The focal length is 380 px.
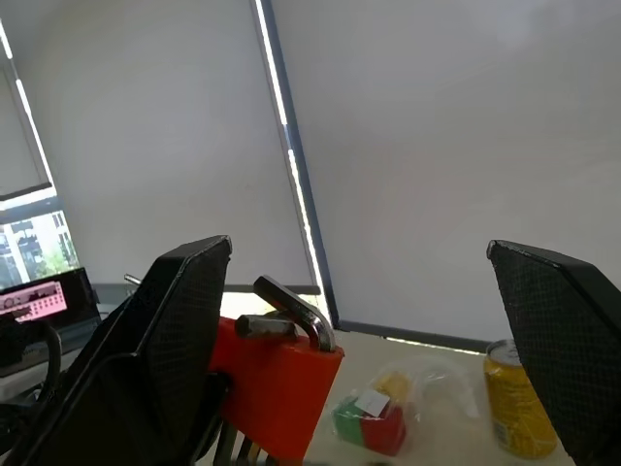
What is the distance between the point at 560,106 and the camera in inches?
19.56

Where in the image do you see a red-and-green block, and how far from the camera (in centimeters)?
(375,423), 41.2 centimeters

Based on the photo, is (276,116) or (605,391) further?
(276,116)

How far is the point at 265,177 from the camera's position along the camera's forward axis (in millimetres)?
848

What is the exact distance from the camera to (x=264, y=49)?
2.483 feet

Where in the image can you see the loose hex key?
[291, 313]

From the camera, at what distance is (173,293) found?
0.222ft

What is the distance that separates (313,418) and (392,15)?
627 mm

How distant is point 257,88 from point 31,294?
0.863 m

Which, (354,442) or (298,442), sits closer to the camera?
(298,442)

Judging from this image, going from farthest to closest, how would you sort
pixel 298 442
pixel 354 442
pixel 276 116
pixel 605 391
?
pixel 276 116, pixel 354 442, pixel 298 442, pixel 605 391

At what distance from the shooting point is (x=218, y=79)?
0.833 meters

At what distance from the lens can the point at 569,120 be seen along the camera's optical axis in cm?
49.7

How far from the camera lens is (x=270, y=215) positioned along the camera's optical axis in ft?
2.859

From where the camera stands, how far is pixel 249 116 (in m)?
0.822

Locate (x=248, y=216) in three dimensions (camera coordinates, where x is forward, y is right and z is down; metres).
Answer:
(0.902, -0.135, -0.041)

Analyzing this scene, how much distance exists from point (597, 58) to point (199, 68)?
2.376ft

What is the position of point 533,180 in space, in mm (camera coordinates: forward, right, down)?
(542, 323, -76)

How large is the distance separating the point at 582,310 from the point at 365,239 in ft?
2.329
